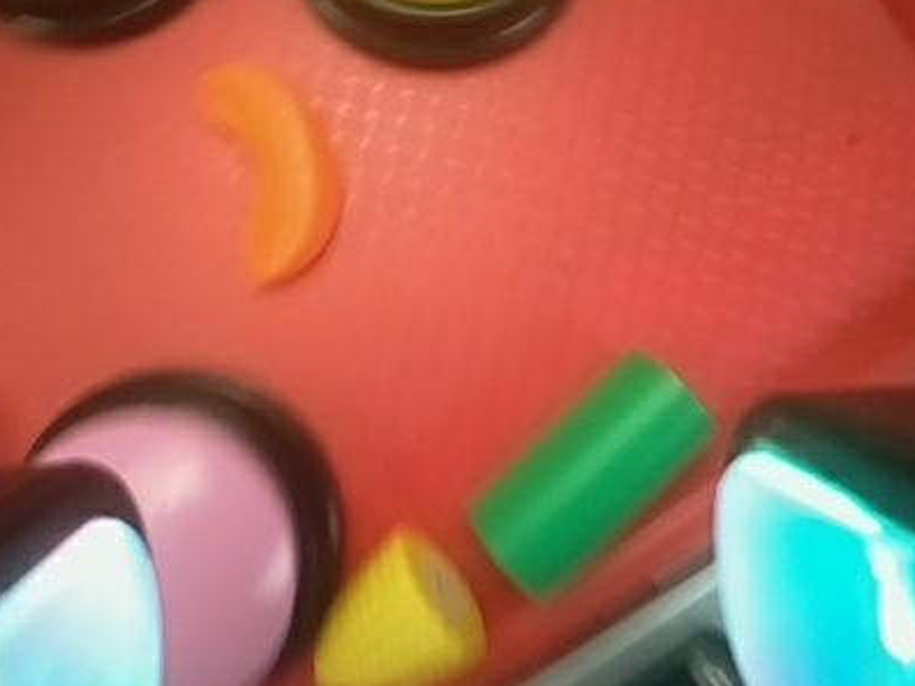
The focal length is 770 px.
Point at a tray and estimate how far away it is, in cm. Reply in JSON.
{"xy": [765, 172], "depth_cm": 21.8}
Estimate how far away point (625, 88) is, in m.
0.218
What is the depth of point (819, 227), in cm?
21.7
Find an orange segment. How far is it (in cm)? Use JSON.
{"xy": [250, 105], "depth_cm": 20.8}
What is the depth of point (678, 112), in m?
0.218
